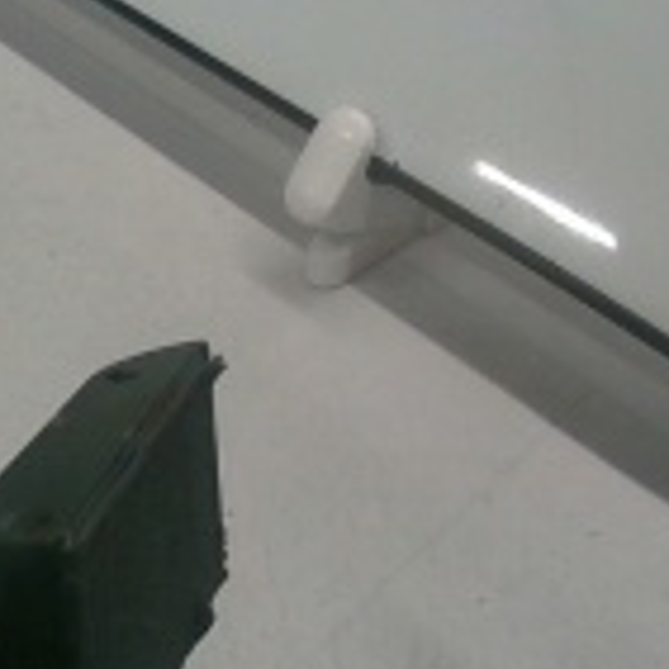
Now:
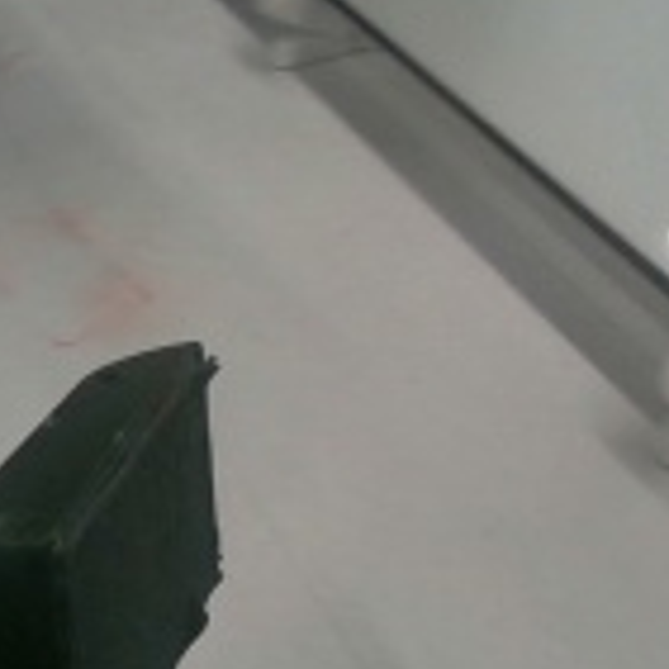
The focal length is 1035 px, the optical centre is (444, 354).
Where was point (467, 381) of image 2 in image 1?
[113, 247]
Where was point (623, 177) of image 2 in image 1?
[226, 10]
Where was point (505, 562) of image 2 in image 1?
hidden
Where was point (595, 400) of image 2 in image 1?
[247, 242]
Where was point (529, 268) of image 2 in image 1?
[176, 131]
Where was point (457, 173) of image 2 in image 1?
[101, 55]
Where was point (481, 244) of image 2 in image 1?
[126, 117]
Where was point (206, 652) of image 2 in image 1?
out of view
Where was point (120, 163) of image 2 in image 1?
out of view
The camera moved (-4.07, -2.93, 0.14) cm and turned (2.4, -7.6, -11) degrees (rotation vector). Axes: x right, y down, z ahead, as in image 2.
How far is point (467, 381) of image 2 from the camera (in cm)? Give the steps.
Same point in image 1: (113, 247)
Lens distortion: small
Corrected for the turn = (113, 247) rotated by (-2.4, 7.6, 11) degrees = (280, 247)
Disparity in x = 280 − 467 = -187 px
Pixels from centre = 280 − 444 = -164 px
Depth = (focal length × move right − pixels from centre × move ahead) / disparity = (1035 × (-4.07) − (-164) × 0.14) / (-187) = (-4212.45 − (-22.96)) / (-187) = -4189.49 / (-187) = 22.4 cm
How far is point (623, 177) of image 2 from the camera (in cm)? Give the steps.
Same point in image 1: (226, 10)
Lens distortion: small
Corrected for the turn = (226, 10) rotated by (-2.4, 7.6, 11) degrees = (431, 41)
Disparity in x = 431 − 623 = -192 px
Pixels from centre = 431 − 444 = -13 px
Depth = (focal length × move right − pixels from centre × move ahead) / disparity = (1035 × (-4.07) − (-13) × 0.14) / (-192) = (-4212.45 − (-1.82)) / (-192) = -4210.63 / (-192) = 21.9 cm
